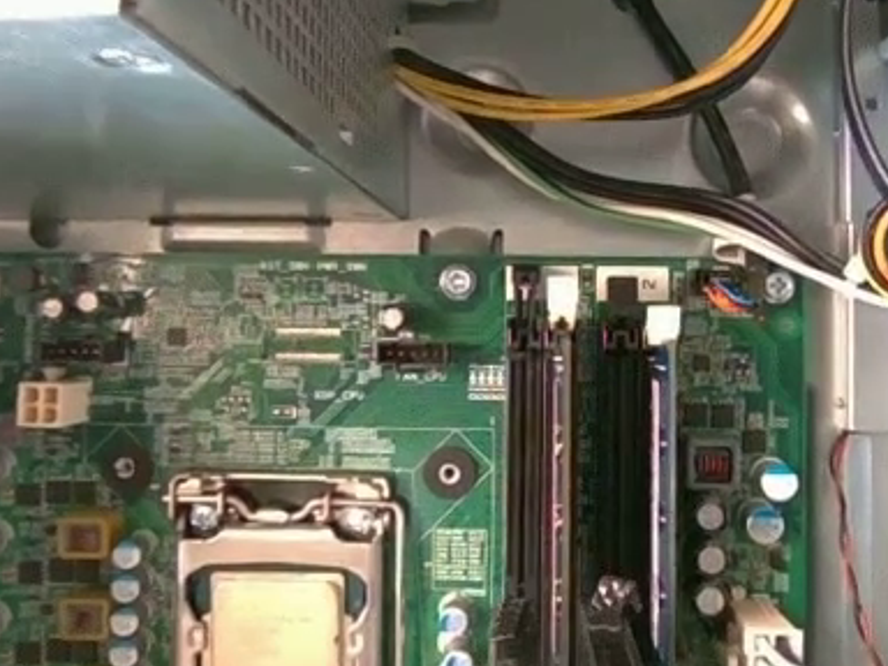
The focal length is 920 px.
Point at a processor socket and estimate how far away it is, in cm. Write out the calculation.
Position in the image: (287, 576)
Edge pixels: (179, 617), (401, 611)
Span in pixels = sqrt((401 - 179)^2 + (617 - 611)^2) = 222 px
Real span ≈ 4.9 cm
Distance from the camera = focal length * real span / span in pixels = 920 * 4.9 / 222 = 20.3 cm
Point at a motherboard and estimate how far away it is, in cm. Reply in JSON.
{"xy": [144, 507], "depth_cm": 20.9}
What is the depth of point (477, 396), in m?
0.21
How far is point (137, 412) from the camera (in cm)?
21.1
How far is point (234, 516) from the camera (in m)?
0.21
